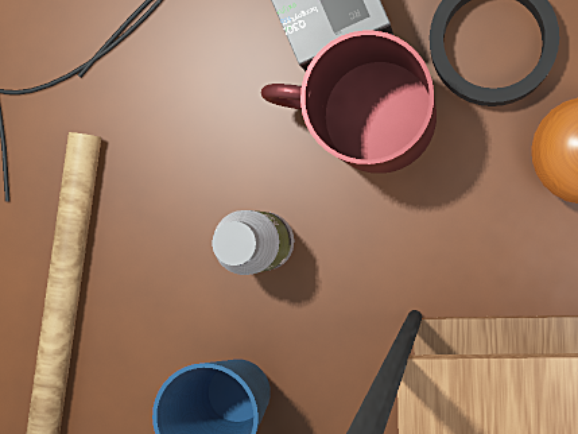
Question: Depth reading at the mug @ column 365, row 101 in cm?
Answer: Estimated at 72.7 cm.

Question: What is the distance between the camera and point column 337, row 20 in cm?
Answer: Close to 65.4 cm.

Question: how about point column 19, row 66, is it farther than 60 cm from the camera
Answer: yes

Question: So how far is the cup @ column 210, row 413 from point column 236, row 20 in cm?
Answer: I get 30.9 cm.

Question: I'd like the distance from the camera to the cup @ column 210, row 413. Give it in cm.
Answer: About 73.7 cm.

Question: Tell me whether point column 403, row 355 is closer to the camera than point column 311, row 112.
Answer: yes

